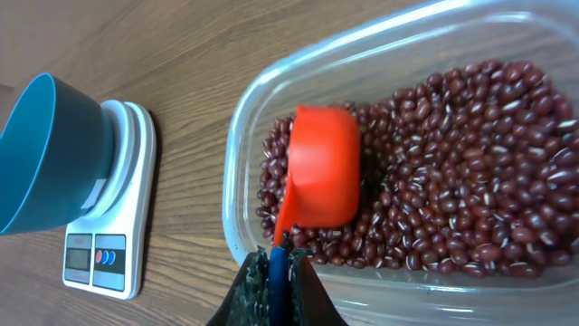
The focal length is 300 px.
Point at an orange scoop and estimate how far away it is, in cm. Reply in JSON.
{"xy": [322, 190], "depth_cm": 12.9}
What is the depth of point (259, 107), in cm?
16.4
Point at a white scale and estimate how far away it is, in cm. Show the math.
Position in the image: (105, 234)
Endpoints: (99, 292), (121, 103)
Apparent span = √((121 - 99)² + (292 - 103)²) = 190 px
Actual span ≈ 20.7 cm
Depth = focal length · actual span / apparent span = 300 · 20.7 / 190 = 32.7 cm
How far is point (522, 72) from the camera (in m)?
0.12
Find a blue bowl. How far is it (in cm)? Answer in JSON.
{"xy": [57, 148], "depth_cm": 25.0}
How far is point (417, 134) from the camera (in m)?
0.15
